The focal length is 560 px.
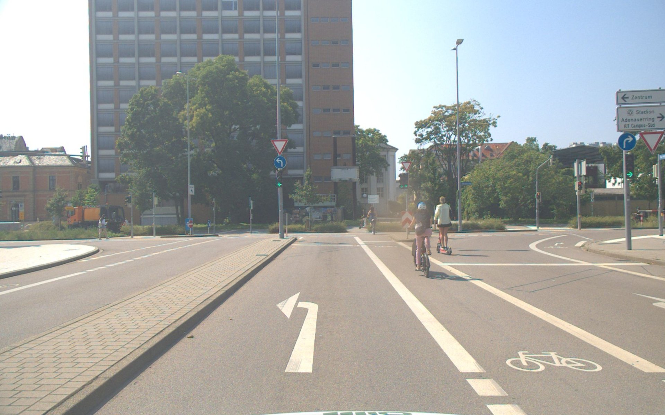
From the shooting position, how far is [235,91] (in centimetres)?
6452

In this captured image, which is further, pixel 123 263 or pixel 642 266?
pixel 123 263

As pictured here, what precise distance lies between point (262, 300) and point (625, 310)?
574 centimetres

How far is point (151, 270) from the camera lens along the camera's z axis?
14.5 metres

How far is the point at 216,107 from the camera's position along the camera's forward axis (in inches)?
2556

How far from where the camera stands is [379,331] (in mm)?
7091

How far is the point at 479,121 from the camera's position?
77576 mm

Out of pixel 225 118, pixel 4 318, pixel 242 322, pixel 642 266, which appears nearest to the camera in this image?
pixel 242 322

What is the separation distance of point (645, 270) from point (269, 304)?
1021 centimetres

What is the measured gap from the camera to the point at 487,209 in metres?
68.2

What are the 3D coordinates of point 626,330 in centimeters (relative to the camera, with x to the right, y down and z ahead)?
(369, 153, 714)

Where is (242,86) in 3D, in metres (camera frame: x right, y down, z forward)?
(-11.16, -13.17, 65.39)

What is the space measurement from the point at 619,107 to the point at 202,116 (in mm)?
50615

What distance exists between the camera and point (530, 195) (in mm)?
59890

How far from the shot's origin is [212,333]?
6.66 metres

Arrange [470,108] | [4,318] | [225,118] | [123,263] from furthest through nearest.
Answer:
[470,108] > [225,118] > [123,263] > [4,318]

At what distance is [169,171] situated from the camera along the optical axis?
202ft

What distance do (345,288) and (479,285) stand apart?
275cm

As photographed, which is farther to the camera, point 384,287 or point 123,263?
point 123,263

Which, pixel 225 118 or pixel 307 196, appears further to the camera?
pixel 225 118

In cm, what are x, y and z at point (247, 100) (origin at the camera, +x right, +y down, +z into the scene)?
(-1074, -1183, 6662)

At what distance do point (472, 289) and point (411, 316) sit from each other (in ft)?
9.51

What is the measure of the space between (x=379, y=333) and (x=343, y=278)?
17.4 ft
